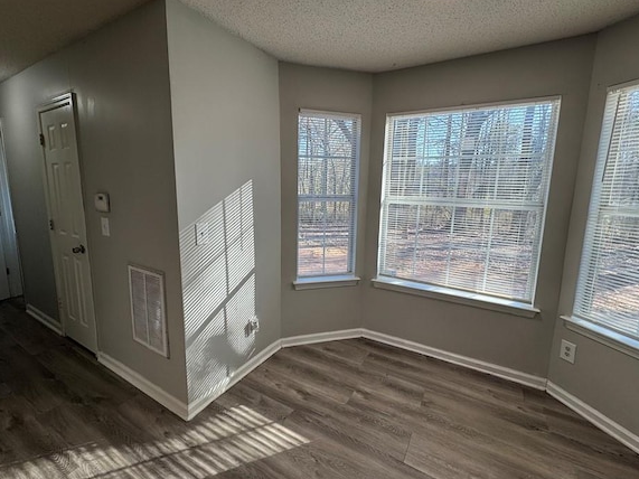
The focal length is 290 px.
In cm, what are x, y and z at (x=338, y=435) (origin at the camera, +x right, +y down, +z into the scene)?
(11, 112, 172)

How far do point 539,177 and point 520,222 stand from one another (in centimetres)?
32

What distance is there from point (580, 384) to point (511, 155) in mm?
1547

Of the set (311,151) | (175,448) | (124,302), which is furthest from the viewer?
(311,151)

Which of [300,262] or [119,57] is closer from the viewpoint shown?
[119,57]

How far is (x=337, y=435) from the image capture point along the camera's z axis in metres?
1.72

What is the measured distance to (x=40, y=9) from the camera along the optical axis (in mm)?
1470

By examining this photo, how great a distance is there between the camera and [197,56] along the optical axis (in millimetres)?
1549

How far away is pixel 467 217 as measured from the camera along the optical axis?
2.25 m

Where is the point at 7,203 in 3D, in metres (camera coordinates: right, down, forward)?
(-3.51, -0.42, 3.16)

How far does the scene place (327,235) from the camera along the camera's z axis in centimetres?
255

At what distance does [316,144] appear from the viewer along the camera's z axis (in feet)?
7.80

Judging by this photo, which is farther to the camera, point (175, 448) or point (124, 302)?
point (124, 302)

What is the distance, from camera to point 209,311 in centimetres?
184

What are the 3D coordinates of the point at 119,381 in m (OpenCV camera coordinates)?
(-1.43, 1.00, 2.07)

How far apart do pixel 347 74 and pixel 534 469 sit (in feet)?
9.07

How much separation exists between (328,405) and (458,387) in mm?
952

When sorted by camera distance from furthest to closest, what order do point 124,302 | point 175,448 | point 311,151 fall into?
point 311,151, point 124,302, point 175,448

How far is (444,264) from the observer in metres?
2.40

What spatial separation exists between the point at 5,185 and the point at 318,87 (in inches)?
144

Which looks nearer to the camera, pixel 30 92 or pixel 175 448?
pixel 175 448

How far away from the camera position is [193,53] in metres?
1.52

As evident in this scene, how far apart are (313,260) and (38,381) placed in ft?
7.13
